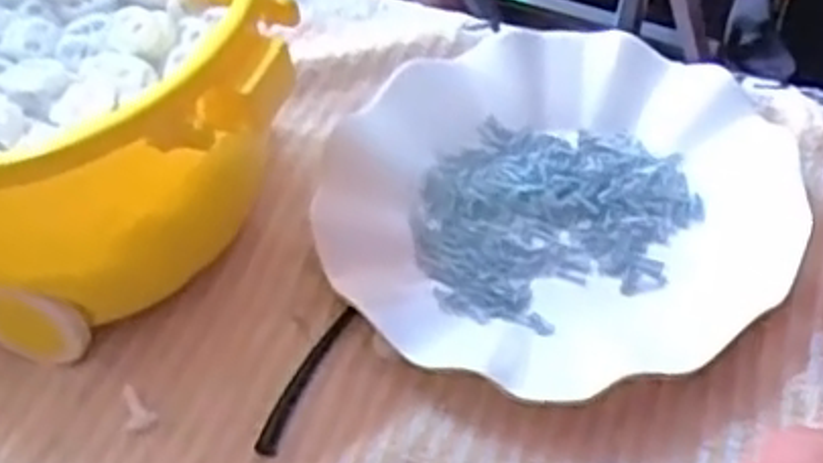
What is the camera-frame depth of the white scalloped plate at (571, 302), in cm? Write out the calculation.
Edge pixels: (310, 216), (812, 216)
Physical size parallel to the image plane ~ 19.5 cm
Size in the image = 812 - 310 = 502 px
Focal length ~ 1140 px
Depth = focal length * physical size / size in the image = 1140 * 19.5 / 502 = 44.3 cm
